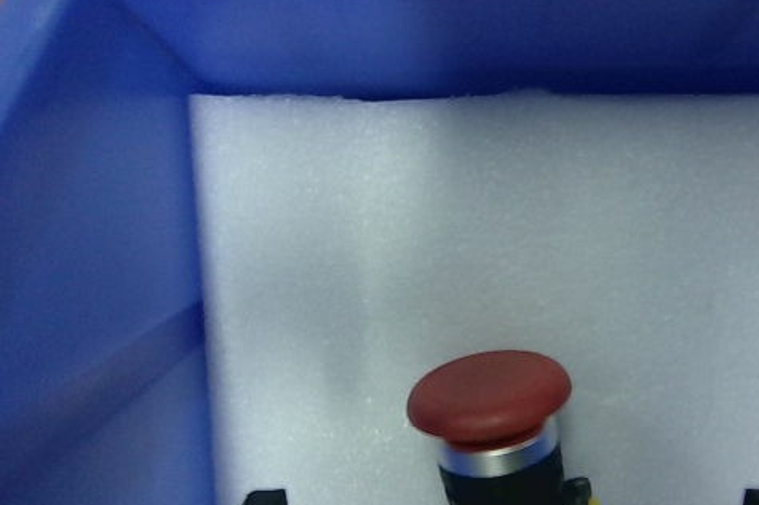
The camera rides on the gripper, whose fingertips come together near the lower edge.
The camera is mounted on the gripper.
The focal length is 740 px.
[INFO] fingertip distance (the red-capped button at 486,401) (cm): 2
